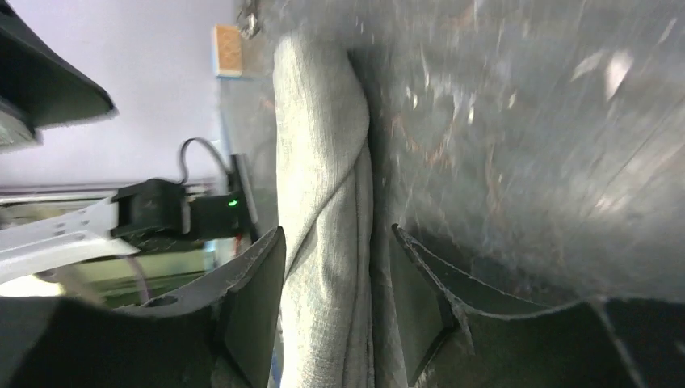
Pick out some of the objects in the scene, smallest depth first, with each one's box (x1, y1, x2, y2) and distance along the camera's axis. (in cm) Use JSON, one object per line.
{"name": "folded gray cloth", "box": [273, 33, 373, 388], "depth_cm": 15.7}
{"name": "wooden block", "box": [212, 25, 243, 78], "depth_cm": 45.8}

